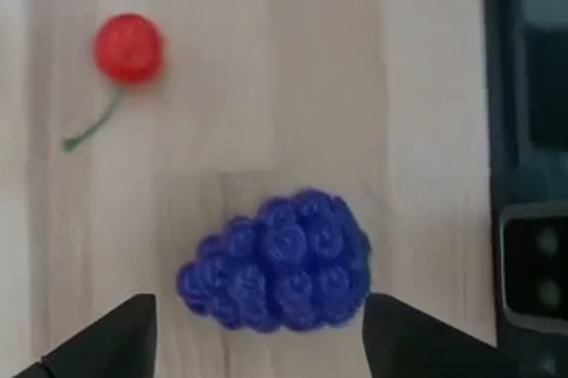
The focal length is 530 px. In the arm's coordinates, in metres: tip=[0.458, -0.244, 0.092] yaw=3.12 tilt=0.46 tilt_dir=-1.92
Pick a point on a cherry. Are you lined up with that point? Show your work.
Cherry: at (129, 47)
Going straight down, the gripper lands at: (220, 305)
Gap right in the picture ≈ -0.030 m
Gap up in the picture ≈ 0.088 m
Picture right, in the arm's axes = (cos(yaw), sin(yaw)) = (cos(3.12), sin(3.12)) = (-1.000, 0.022)
Picture up, in the arm's axes = (-sin(yaw), cos(yaw)) = (-0.022, -1.000)
Move = gap right × picture right + gap up × picture up = -0.030 × (-1.000, 0.022) + 0.088 × (-0.022, -1.000) = (0.028, -0.089) m
Target = tip + move = (0.458, -0.244) + (0.028, -0.089) = (0.486, -0.333) m
Distance to move = √(0.028² + (-0.089)²) = 0.093 m
Lined up (within 0.02 m)? 0.093 ≥ 0.02, so no
